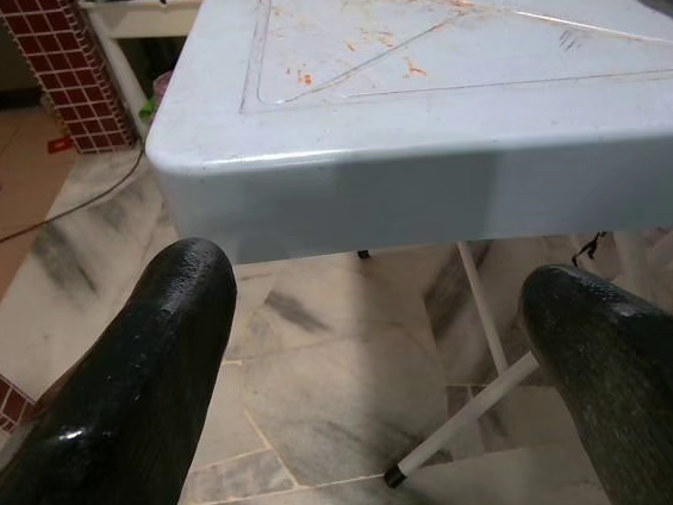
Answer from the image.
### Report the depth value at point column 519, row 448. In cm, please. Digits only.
80.3

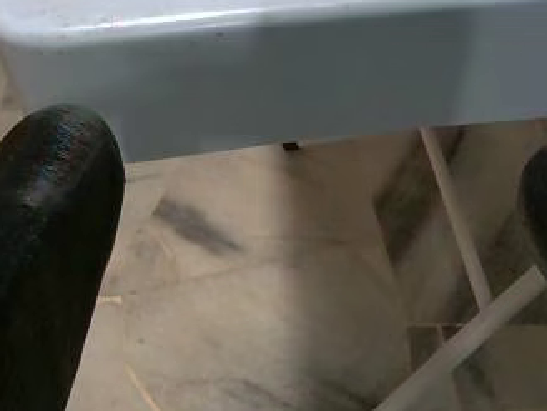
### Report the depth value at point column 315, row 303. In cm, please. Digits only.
94.2

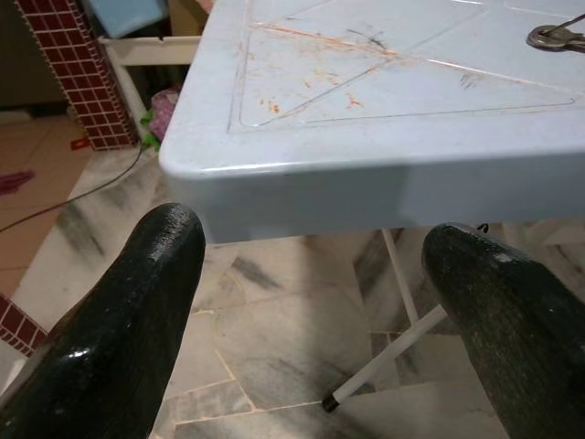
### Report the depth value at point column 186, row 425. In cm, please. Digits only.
77.6

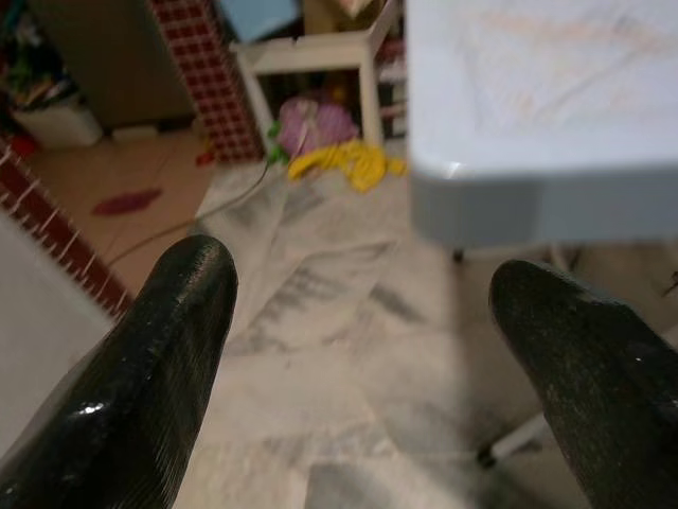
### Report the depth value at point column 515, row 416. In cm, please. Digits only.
83.1

